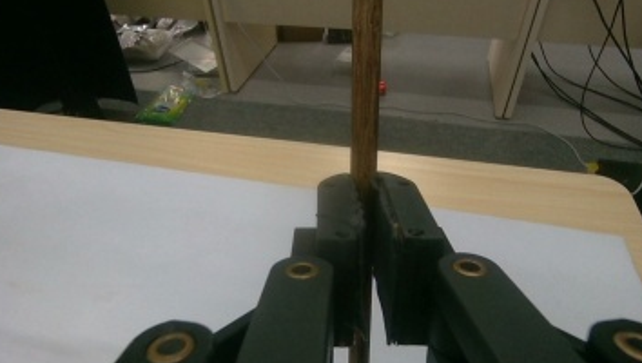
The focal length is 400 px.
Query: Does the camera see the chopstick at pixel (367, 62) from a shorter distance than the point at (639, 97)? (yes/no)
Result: Yes
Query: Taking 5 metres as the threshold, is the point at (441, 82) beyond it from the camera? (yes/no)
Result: No
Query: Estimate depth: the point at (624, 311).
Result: The depth is 26.4 centimetres.
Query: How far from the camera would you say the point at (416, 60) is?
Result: The depth is 203.9 centimetres.
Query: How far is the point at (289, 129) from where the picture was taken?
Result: I'd say 161.1 centimetres.
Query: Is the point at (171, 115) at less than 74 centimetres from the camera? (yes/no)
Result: No
